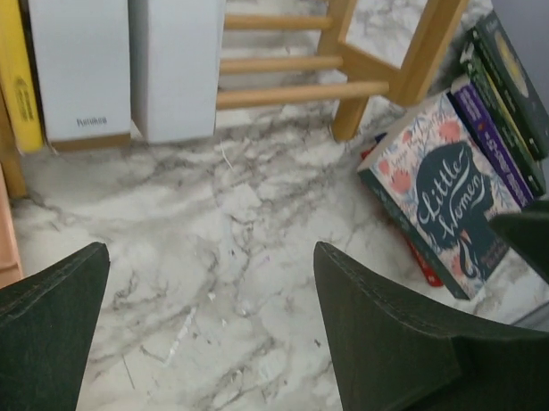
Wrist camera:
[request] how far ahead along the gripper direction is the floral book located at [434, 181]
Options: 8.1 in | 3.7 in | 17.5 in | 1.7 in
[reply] 8.1 in
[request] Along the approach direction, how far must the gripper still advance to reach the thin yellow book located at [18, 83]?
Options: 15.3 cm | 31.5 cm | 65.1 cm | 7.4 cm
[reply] 7.4 cm
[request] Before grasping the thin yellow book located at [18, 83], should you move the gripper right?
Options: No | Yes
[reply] No
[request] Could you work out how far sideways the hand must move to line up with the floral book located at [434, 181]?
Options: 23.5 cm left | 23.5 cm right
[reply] 23.5 cm right
